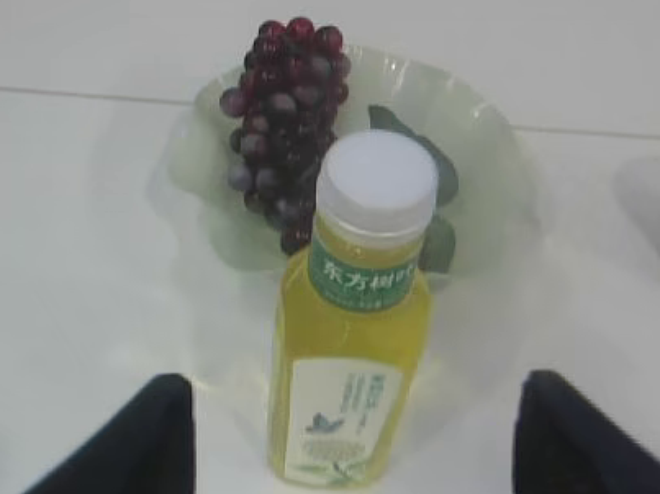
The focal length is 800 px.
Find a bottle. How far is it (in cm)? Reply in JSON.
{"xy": [356, 295], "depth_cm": 27.9}
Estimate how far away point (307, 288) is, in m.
0.29
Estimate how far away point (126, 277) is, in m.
0.47
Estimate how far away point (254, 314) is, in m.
0.46
